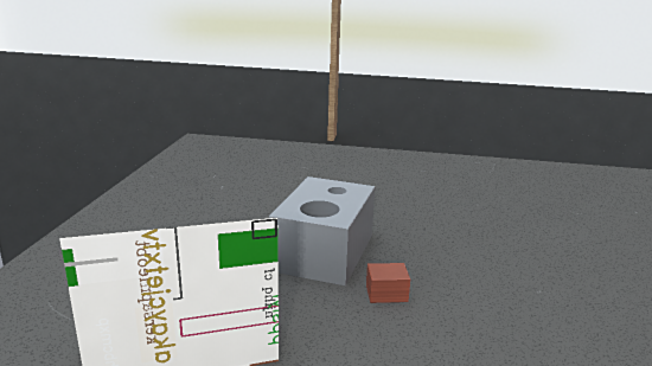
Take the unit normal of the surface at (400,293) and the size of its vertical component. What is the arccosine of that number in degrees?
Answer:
approximately 90 deg
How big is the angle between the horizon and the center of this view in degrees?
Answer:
approximately 22 deg
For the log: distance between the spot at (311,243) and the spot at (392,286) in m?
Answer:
approximately 0.061 m
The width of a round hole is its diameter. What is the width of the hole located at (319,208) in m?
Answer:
approximately 0.027 m
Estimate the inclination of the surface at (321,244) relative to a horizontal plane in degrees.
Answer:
approximately 90 deg
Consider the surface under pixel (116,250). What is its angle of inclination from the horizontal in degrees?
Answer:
approximately 90 deg
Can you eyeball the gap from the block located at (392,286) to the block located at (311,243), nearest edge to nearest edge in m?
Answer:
approximately 0.013 m
